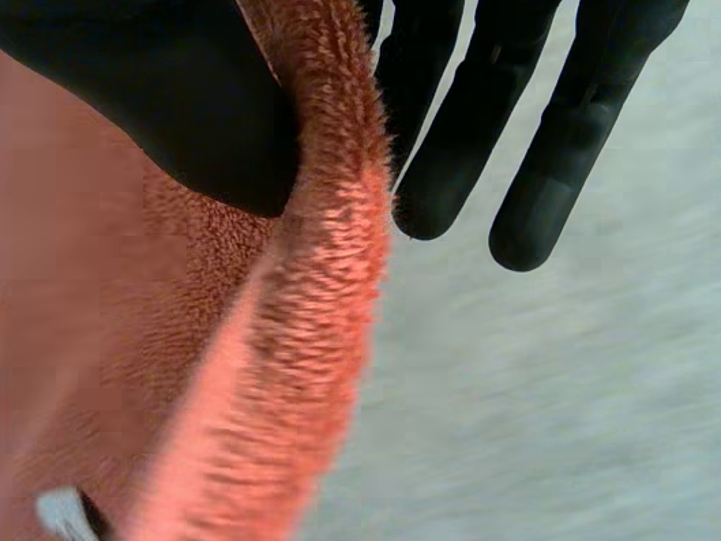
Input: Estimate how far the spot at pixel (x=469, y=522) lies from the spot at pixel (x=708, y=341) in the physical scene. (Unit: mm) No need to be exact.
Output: 328
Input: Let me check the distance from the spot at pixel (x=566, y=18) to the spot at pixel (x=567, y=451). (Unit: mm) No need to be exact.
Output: 464
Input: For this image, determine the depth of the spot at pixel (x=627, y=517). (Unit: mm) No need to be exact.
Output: 597
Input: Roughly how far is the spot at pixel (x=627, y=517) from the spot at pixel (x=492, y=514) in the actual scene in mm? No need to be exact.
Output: 152
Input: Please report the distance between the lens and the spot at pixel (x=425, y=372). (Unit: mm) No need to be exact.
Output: 573
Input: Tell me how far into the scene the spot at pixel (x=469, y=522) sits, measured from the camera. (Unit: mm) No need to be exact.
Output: 586
